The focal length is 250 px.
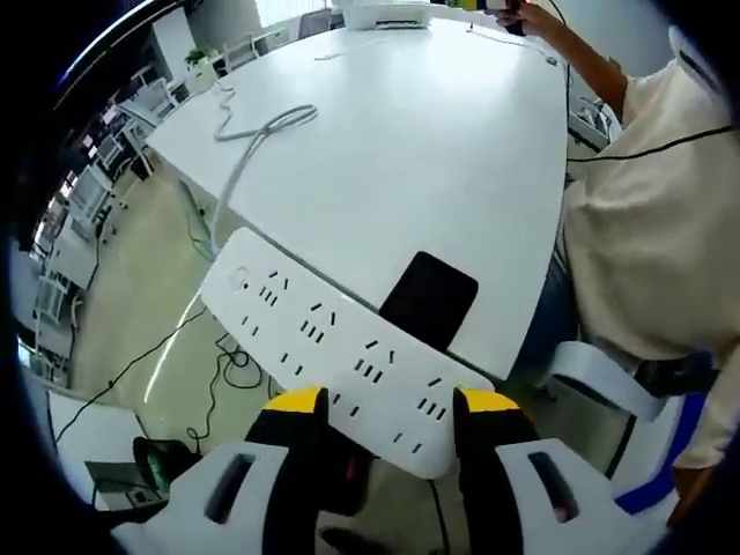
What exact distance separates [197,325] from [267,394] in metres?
0.532

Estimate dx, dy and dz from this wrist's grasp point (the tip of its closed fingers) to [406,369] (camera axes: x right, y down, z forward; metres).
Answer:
(0.014, 0.001, 0.004)

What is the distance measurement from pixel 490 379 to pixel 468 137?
0.244 meters

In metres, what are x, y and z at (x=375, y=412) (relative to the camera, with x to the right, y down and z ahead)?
(-0.006, 0.075, 0.121)

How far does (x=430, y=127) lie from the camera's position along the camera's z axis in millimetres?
238

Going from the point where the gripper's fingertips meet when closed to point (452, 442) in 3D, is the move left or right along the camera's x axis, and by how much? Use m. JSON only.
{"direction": "right", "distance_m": 0.040}

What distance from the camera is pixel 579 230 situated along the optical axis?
0.283 metres

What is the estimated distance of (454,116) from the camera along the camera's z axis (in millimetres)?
250

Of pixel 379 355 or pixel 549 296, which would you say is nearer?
pixel 379 355

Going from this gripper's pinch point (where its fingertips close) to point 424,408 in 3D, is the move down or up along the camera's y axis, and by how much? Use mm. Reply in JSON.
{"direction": "down", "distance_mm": 22}

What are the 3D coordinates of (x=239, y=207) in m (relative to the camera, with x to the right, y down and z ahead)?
(-0.146, -0.070, 0.203)

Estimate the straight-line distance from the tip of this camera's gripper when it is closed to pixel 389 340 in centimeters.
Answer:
1.9

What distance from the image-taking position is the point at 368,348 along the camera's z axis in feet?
0.441

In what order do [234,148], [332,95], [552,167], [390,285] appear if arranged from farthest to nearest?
1. [332,95]
2. [234,148]
3. [552,167]
4. [390,285]

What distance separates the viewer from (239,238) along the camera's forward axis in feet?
0.561

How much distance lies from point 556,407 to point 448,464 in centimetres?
96.4

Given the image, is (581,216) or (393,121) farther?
(581,216)

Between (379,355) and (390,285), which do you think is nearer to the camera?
(379,355)

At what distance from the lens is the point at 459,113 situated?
9.98 inches

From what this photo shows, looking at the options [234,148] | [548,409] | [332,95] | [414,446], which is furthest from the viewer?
[548,409]

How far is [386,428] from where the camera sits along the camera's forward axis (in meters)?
0.117

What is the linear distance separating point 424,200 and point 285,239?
119 millimetres

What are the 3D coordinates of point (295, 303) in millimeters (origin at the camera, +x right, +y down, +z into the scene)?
(-58, 17, 147)

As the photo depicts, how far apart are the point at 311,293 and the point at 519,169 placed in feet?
0.758

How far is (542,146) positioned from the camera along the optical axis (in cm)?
22.9

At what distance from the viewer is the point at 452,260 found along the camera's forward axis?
0.553 ft

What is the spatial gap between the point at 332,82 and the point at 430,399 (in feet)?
1.569
